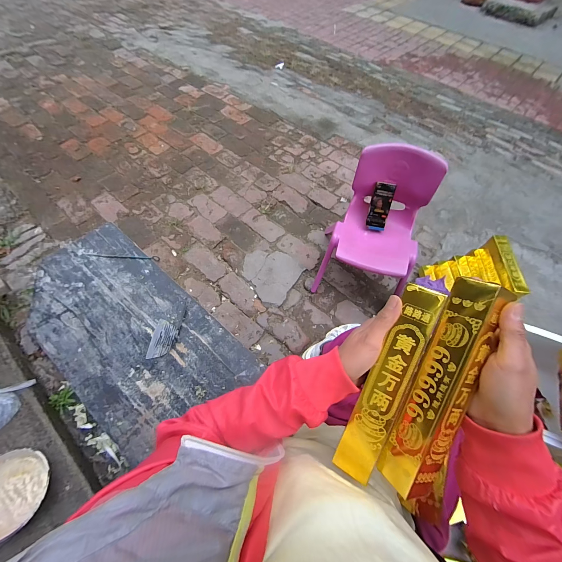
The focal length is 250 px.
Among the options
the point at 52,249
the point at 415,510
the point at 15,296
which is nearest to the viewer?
the point at 415,510

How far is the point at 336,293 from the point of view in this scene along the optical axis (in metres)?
1.04

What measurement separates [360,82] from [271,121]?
99.9 centimetres

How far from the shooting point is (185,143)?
1.44m

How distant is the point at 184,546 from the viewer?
0.488 ft

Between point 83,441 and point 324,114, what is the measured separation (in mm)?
1952

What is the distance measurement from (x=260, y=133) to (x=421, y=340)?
153.8 centimetres

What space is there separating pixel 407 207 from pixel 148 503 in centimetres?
98.0

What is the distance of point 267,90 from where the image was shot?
165.7cm

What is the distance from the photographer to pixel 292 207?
1.24m

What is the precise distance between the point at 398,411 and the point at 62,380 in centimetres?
108.7

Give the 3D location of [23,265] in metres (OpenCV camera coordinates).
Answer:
(-1.118, -0.069, 1.079)

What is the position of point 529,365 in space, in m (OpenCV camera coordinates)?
(0.233, 0.079, 0.233)

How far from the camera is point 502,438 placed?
0.24m

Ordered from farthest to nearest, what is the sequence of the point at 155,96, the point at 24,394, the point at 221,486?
1. the point at 155,96
2. the point at 24,394
3. the point at 221,486

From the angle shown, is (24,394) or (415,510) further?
(24,394)

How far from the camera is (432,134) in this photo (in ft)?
5.21

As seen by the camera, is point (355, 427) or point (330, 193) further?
point (330, 193)

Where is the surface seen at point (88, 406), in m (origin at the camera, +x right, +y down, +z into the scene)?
(-0.642, 0.418, 0.828)

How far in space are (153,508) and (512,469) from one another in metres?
0.31

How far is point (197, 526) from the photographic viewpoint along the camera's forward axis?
0.523 ft

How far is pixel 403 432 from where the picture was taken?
0.27 metres

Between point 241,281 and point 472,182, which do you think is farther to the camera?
point 472,182
